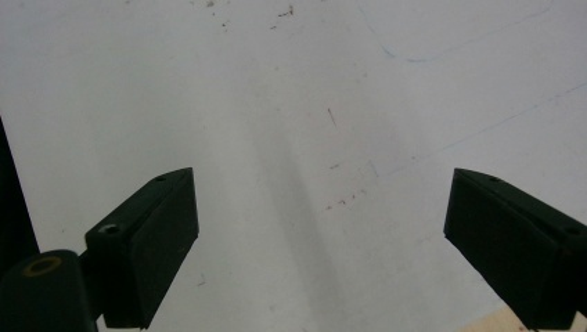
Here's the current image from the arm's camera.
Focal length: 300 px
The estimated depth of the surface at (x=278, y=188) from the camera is 22.7 cm.
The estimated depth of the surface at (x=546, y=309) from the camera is 6.5 cm.
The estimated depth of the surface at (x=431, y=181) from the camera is 23.0 cm.
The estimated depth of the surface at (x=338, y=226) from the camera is 22.3 cm.
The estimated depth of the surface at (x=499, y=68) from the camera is 24.8 cm.
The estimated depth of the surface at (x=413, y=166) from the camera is 23.2 cm.
